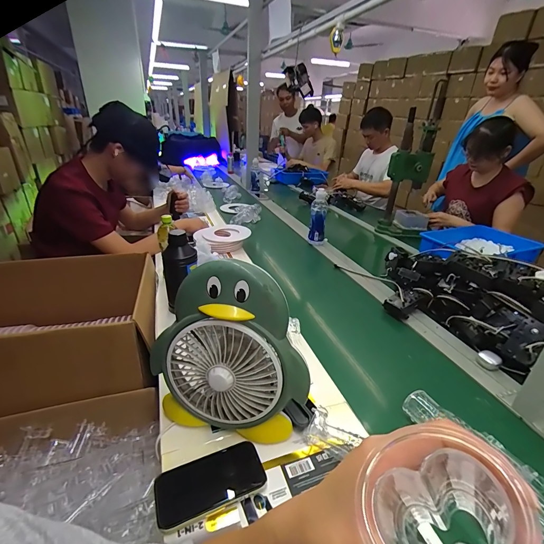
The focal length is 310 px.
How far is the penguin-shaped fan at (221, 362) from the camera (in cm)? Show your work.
Endpoints: (230, 258), (230, 430)
Actual size ≈ 26.9 cm
Apparent size = 430 - 258 = 172 px
Depth = focal length · actual size / apparent size = 310 · 26.9 / 172 = 48.5 cm
